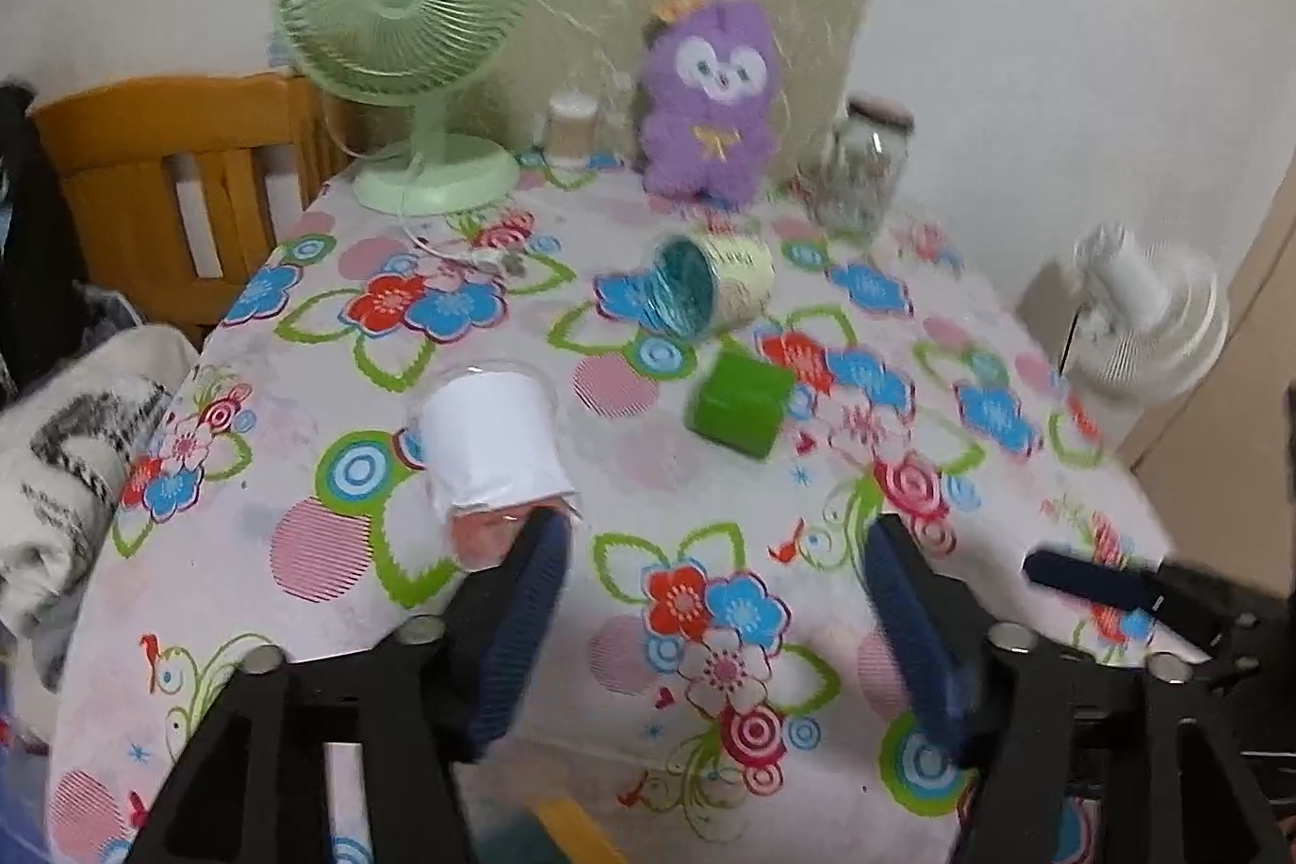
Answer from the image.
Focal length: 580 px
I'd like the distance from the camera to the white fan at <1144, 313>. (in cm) 68
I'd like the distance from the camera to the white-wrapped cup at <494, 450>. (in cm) 22
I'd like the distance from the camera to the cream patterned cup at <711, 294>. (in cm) 38
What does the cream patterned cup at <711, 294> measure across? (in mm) 90
